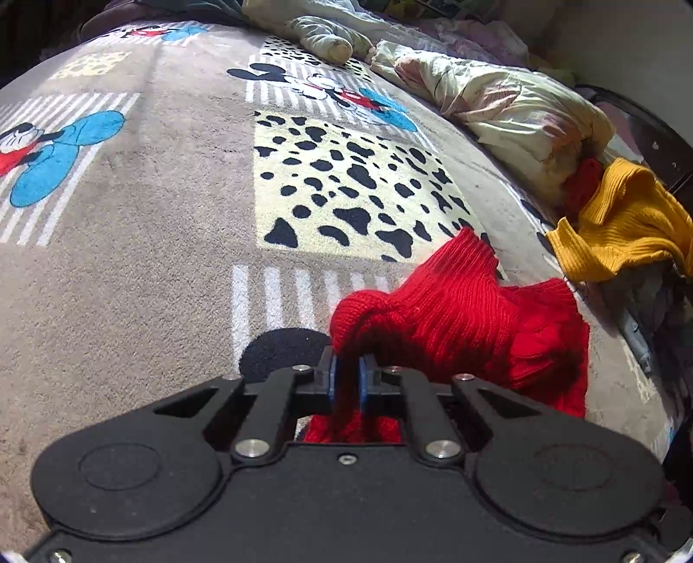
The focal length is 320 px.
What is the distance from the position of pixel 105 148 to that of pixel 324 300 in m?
0.288

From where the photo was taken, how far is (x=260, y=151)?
1.128 feet

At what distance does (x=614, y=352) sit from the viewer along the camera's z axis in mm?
401

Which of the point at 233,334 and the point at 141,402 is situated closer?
the point at 141,402

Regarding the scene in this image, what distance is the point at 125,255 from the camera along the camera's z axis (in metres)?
0.199

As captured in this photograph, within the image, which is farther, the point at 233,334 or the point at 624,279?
the point at 624,279

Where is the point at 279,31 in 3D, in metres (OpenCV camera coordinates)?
(-0.211, -0.754, 0.755)

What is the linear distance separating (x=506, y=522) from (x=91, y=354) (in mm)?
217

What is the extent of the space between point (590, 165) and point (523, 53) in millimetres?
1023

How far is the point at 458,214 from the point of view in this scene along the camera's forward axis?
420 millimetres

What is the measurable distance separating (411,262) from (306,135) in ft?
0.760

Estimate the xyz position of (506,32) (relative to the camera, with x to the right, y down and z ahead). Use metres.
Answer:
(0.790, -1.230, 1.109)

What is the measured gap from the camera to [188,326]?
0.191 m

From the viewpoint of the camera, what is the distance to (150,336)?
0.176m

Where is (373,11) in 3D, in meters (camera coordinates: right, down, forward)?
(0.121, -1.301, 1.161)

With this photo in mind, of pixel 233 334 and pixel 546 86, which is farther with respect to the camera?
pixel 546 86

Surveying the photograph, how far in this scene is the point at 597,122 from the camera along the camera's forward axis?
0.537 metres

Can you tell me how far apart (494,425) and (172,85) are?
54.7 cm

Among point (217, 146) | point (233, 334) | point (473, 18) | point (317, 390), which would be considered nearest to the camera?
point (317, 390)

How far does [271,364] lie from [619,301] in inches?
26.07

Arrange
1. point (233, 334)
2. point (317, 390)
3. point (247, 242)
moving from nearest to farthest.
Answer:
point (317, 390)
point (233, 334)
point (247, 242)

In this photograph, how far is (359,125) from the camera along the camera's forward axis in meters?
0.480

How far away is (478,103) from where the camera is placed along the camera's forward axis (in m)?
0.668
